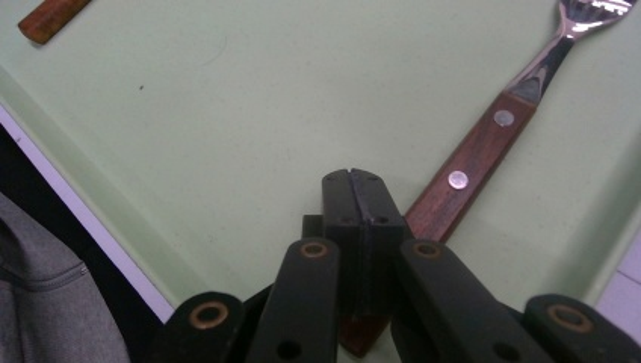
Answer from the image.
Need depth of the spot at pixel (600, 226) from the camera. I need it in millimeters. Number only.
99
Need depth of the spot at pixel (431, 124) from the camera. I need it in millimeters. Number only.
126
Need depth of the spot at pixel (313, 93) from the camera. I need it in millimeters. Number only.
143
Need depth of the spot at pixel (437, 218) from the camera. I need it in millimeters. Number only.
103
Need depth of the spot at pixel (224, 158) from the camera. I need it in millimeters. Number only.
140
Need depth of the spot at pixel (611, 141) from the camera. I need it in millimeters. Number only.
110
